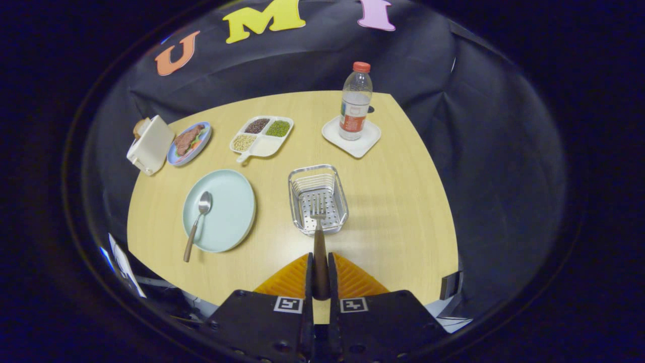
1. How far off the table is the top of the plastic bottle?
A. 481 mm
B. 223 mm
B
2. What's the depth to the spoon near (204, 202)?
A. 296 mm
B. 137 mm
A
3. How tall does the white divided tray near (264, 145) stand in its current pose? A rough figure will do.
16 mm
